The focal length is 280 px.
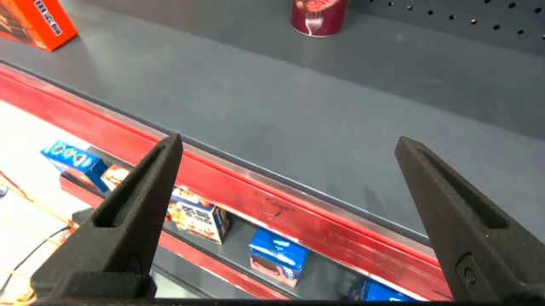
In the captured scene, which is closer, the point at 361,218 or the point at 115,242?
the point at 115,242

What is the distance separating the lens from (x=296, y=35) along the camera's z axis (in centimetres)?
33.9

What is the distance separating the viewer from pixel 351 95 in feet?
0.922

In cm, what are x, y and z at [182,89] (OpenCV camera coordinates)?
(-8.6, -6.2, 27.2)

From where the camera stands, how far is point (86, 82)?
269 millimetres

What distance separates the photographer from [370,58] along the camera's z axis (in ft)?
1.040

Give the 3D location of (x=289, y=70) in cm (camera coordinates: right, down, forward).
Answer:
(1.8, -8.8, 29.8)

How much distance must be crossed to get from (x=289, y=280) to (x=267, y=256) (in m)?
0.067

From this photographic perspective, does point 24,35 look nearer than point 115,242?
No

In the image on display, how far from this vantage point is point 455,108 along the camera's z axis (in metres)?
0.276

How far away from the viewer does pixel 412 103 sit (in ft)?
0.912

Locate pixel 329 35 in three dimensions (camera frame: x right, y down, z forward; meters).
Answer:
(0.071, -0.148, 0.348)

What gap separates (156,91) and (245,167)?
12.0 centimetres

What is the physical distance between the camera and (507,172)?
0.772 ft

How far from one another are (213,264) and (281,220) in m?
0.361

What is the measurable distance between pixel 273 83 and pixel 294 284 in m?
0.335

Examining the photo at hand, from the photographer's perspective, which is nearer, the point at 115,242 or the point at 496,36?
the point at 115,242

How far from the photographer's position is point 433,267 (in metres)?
0.195

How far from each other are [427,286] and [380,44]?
25.9 cm

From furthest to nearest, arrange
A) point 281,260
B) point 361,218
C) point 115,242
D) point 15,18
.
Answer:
point 281,260
point 15,18
point 361,218
point 115,242

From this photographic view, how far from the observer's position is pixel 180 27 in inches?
13.27

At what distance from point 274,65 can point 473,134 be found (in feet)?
0.665

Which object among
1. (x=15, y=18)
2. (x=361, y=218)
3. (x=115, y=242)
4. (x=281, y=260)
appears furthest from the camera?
(x=281, y=260)
